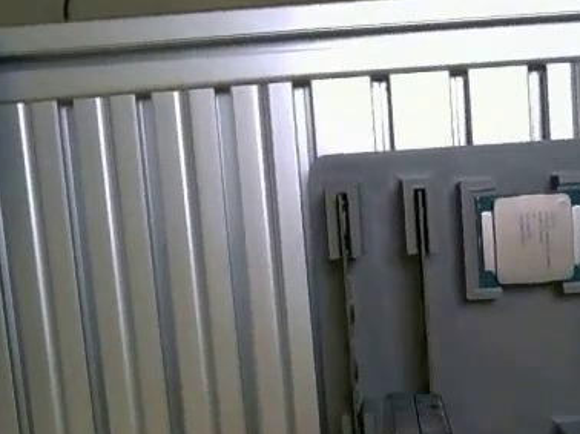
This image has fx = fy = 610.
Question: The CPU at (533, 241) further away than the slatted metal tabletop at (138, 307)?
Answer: No.

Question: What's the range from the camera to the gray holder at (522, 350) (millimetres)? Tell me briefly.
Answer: The gray holder at (522, 350) appears at a camera distance of 293 millimetres.

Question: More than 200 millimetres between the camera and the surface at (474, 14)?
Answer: Yes.

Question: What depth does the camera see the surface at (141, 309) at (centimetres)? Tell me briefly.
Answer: The surface at (141, 309) has a depth from the camera of 32.7 centimetres.

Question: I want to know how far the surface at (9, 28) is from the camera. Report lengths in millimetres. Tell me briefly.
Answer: The surface at (9, 28) lies at roughly 330 millimetres from the camera.

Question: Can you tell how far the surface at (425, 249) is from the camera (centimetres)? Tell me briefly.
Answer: The range from the camera to the surface at (425, 249) is 28.0 centimetres.

